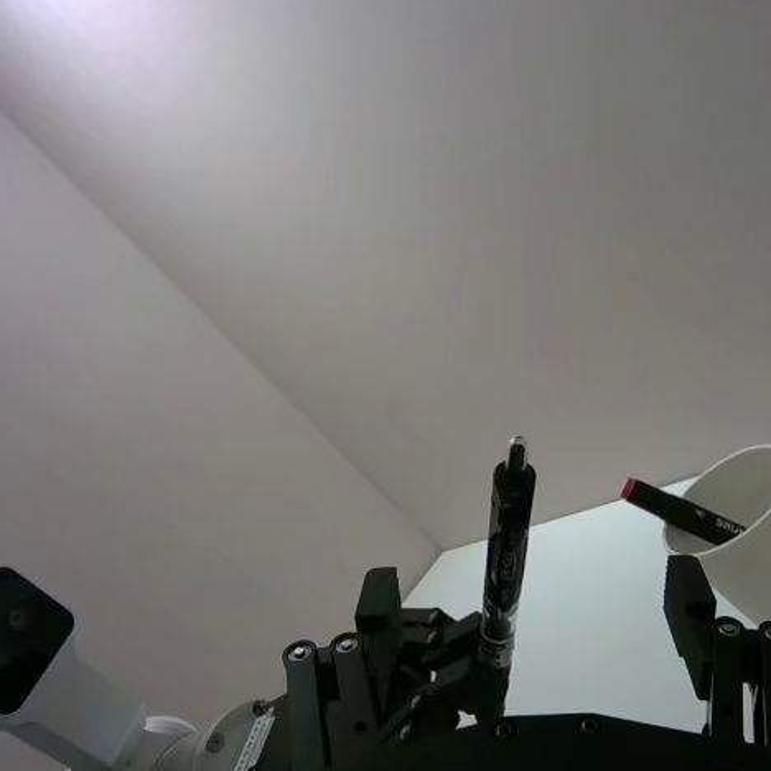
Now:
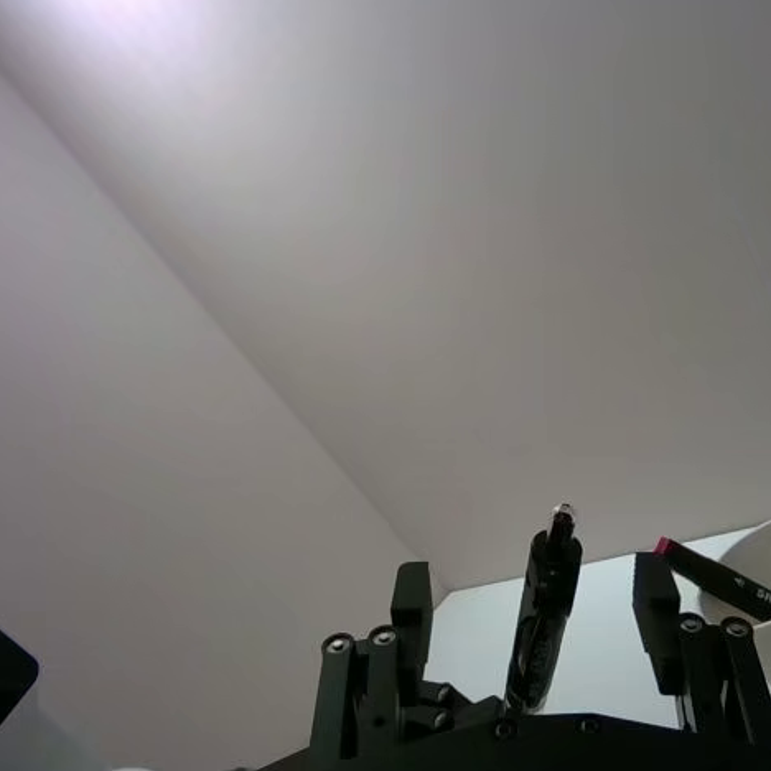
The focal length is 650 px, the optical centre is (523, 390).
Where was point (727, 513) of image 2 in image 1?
[694, 457]
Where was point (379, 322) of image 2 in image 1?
[352, 296]
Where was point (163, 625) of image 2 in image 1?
[166, 600]
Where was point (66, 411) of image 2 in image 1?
[50, 402]
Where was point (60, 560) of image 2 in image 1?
[59, 546]
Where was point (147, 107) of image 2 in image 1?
[102, 94]
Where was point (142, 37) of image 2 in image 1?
[90, 22]
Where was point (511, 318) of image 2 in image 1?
[479, 285]
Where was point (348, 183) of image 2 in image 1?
[311, 162]
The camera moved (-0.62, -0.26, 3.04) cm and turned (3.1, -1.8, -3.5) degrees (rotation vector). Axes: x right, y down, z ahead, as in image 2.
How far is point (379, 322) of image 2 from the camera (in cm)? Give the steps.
In image 1: (352, 296)
Lens distortion: small
With the camera's turn undone = (352, 296) rotated by (-3.1, 1.8, 3.5) degrees = (380, 323)
Disparity in x = 380 - 379 = 1 px, too small to triangulate
Depth: about 71.7 cm
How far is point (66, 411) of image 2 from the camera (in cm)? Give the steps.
In image 1: (50, 402)
Lens distortion: small
With the camera's turn undone = (50, 402) rotated by (-3.1, 1.8, 3.5) degrees = (79, 409)
Disparity in x = 79 - 66 = 13 px
Pixels from centre = 79 - 523 = -444 px
Depth = (focal length * move right - pixels from centre * move ahead) / disparity = (650 * (-0.62) - (-444) * 3.04) / 13 = (-403 - (-1349.76)) / 13 = 946.76 / 13 = 72.8 cm
